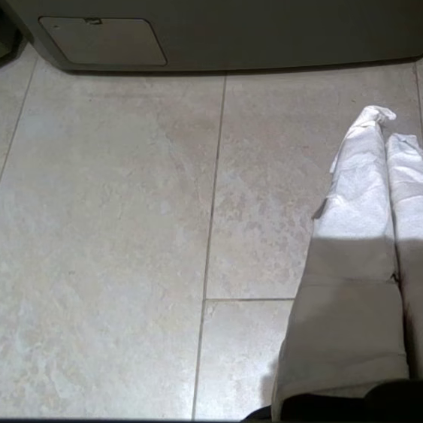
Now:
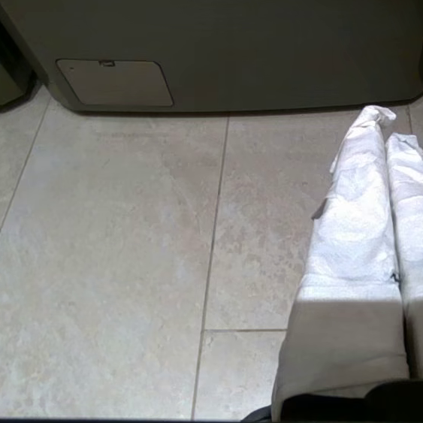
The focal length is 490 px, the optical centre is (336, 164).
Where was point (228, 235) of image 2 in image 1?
[228, 202]
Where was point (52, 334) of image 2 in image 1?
[53, 303]
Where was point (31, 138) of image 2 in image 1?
[21, 100]
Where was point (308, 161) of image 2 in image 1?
[310, 123]
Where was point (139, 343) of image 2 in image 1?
[141, 312]
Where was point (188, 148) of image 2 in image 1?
[184, 109]
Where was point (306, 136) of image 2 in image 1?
[308, 96]
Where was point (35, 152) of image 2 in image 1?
[26, 114]
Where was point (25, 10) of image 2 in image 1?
out of view
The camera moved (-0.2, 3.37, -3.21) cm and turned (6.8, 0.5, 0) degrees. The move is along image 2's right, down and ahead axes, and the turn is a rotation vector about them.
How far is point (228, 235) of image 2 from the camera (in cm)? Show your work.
In image 1: (228, 202)
Lens distortion: small
With the camera's turn undone = (228, 202) rotated by (-6.8, -0.5, 0) degrees = (222, 261)
Parallax in y = 261 - 235 = 26 px
Pixels from centre = 261 - 164 = 97 px
Depth = (focal length * move down - pixels from centre * move ahead) / parallax = (490 * 3.37 - 97 * (-3.21)) / 26 = (1651.3 - (-311.37)) / 26 = 1962.67 / 26 = 75.5 cm
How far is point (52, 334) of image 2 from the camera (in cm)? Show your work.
In image 1: (53, 303)
Lens distortion: too large to triangulate
Estimated depth ~ 65.3 cm
